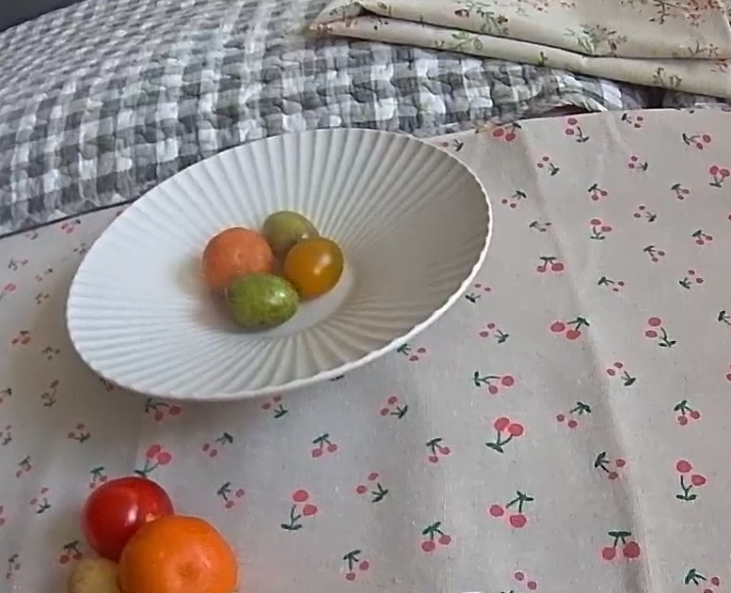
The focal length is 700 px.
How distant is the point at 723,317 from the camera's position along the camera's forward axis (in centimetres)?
30.0

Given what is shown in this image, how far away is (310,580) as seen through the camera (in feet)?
0.788

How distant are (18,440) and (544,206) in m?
0.314

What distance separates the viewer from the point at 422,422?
28.7 cm

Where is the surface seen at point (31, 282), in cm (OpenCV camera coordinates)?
(-22.5, -1.6, 44.2)

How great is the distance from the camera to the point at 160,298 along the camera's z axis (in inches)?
14.15

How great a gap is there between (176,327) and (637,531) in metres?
0.232

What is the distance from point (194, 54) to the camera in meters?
0.533

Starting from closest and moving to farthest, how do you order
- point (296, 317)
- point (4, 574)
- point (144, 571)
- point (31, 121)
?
point (144, 571)
point (4, 574)
point (296, 317)
point (31, 121)

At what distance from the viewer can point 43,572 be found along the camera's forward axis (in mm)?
257

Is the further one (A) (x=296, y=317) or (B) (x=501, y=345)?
(A) (x=296, y=317)

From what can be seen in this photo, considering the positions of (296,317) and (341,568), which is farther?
(296,317)

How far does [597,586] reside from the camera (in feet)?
0.714

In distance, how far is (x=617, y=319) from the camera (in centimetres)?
31.5

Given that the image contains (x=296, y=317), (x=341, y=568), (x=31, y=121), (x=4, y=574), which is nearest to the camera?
(x=341, y=568)

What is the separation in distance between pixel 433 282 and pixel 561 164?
14.6 cm

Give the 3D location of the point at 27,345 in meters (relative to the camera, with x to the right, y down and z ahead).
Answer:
(-0.201, 0.024, 0.387)

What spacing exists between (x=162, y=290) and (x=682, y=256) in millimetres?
272

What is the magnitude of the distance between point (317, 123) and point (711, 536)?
345 millimetres

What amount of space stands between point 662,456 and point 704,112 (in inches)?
9.94

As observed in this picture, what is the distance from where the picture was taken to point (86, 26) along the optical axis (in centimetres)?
75.8

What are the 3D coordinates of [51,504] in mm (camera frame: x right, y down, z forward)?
(-142, 92, 286)

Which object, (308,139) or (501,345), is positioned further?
(308,139)
